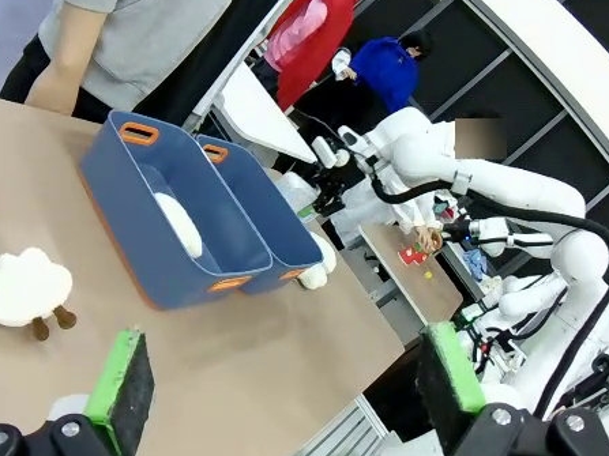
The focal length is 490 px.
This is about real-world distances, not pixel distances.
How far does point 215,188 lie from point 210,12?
0.31 meters

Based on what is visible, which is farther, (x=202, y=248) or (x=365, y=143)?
(x=365, y=143)

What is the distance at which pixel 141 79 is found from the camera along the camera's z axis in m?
0.82

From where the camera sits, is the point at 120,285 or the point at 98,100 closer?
the point at 120,285

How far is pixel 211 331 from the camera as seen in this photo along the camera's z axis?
64.9cm

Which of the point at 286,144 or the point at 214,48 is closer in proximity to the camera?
the point at 214,48

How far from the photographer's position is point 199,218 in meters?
0.79

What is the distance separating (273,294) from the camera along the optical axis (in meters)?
0.85

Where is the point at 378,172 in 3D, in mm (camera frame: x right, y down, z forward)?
(158, -119, 1044)

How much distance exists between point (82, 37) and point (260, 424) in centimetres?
61.8

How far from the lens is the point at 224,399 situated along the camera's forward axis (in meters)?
0.58

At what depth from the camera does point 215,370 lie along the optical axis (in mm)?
599

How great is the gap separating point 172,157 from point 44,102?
9.25 inches

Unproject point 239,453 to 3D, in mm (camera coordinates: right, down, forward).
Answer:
(-74, 264, 531)

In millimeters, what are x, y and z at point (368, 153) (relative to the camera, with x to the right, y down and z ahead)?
(137, -159, 1037)

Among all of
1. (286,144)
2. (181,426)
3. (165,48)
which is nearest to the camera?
(181,426)

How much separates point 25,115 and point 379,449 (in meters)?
0.98

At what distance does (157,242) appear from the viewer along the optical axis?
1.864 ft

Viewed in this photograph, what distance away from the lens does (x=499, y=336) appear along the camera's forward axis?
2.39 meters

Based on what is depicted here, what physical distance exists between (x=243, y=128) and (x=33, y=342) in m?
1.18

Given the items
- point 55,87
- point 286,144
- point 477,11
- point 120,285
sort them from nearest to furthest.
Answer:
point 120,285, point 55,87, point 286,144, point 477,11

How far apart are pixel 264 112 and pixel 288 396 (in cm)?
135.3

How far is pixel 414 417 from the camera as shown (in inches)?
87.52
